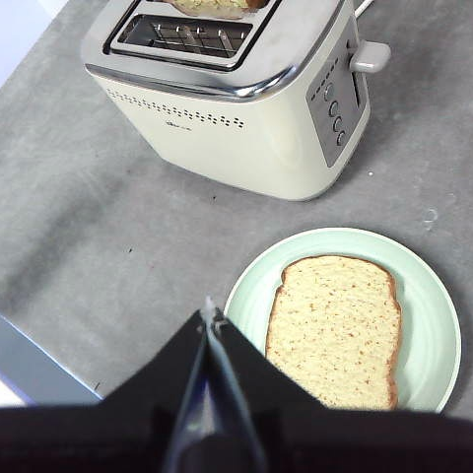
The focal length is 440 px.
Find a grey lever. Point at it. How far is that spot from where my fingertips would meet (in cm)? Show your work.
Where the fingertips would meet: pixel (208, 320), depth ~ 13.4 cm
Grey lever: pixel (370, 56), depth ~ 37.1 cm
Forward = object depth - fingertip depth = 37.1 - 13.4 = 23.7 cm
Right of the fingertips ~ 13.4 cm
Down from the fingertips ~ -17.4 cm
Total distance = sqrt(forward**2 + right**2 + down**2) = sqrt(23.7**2 + 13.4**2 + (-17.4)**2) = 32.3 cm
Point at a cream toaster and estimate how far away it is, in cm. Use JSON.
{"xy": [231, 107], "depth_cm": 35.8}
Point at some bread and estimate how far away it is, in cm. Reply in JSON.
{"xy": [337, 329], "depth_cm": 38.6}
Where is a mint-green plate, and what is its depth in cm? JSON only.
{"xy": [434, 295], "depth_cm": 37.5}
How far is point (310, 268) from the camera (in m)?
0.425
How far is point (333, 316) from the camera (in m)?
0.393
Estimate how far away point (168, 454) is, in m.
0.071
